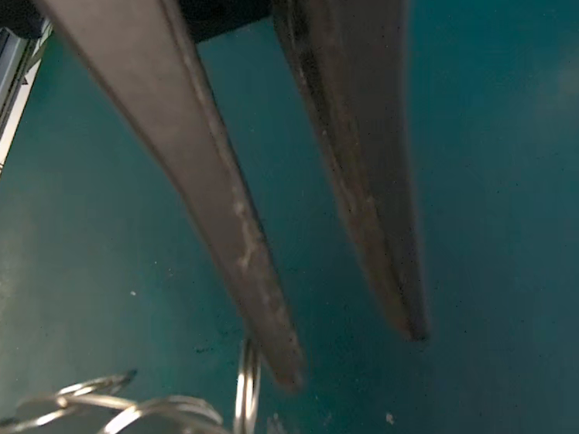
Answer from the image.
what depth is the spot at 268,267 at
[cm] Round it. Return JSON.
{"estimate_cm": 7}

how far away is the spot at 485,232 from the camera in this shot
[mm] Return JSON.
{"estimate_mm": 412}

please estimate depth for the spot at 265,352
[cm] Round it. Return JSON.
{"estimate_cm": 8}

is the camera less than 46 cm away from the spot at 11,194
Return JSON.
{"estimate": true}

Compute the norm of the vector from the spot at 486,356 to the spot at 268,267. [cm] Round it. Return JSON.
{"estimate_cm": 33}

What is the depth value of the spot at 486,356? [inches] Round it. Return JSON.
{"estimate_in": 14}

